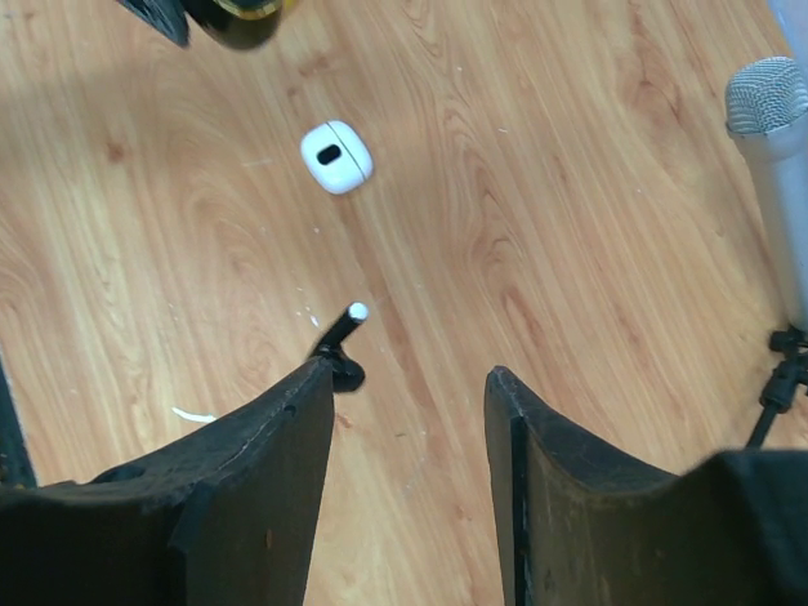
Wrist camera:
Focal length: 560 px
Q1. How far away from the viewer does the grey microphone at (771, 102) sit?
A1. 327 mm.

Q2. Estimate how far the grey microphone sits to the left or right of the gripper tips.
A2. 209 mm right.

